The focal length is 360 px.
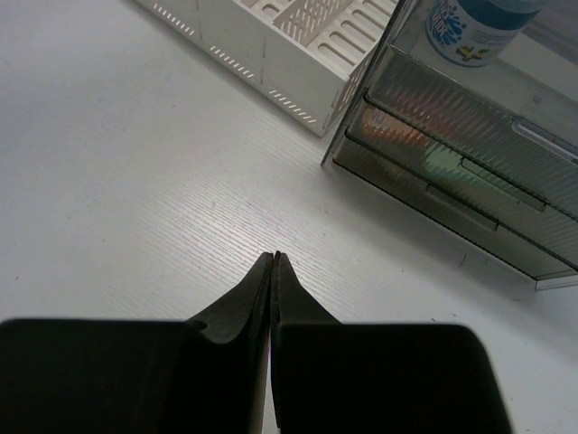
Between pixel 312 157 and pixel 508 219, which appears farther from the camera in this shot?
pixel 312 157

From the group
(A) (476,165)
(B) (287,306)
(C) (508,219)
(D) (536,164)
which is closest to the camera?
(B) (287,306)

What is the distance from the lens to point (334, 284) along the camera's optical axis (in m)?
0.323

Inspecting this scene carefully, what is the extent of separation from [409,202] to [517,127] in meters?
0.144

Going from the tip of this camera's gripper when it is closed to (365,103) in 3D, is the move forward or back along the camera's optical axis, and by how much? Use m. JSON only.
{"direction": "forward", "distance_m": 0.111}

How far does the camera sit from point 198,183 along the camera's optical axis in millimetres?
335

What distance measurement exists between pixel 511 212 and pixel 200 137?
286 millimetres

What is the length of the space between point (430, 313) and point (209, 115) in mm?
288

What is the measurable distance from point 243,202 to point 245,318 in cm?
26.0

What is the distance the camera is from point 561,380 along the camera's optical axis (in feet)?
1.060

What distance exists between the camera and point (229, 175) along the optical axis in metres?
0.342

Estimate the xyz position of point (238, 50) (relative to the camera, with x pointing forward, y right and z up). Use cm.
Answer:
(34.0, -4.9, 16.6)

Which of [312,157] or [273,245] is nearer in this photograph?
[273,245]

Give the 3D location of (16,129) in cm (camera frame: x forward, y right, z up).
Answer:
(32.8, -25.6, 8.7)

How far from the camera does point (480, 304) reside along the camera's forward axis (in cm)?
33.5

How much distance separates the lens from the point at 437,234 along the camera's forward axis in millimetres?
351

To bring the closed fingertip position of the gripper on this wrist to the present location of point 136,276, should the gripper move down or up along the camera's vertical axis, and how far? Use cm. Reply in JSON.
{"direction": "down", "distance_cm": 3.0}

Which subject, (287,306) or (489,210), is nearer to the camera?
(287,306)

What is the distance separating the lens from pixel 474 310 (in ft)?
1.090

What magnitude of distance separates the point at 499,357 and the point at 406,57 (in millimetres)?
278

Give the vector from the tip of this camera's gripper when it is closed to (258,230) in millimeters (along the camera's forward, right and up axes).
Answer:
(180, -22, 9)

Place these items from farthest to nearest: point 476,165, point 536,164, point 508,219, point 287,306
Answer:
point 508,219 → point 476,165 → point 536,164 → point 287,306

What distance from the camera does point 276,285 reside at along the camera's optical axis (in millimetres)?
106

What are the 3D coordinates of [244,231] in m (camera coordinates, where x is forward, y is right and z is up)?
(0.327, -0.042, -0.009)

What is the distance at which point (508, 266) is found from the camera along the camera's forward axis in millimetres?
350

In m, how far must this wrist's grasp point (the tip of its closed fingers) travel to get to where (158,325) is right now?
0.116

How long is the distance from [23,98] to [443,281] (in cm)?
44.3
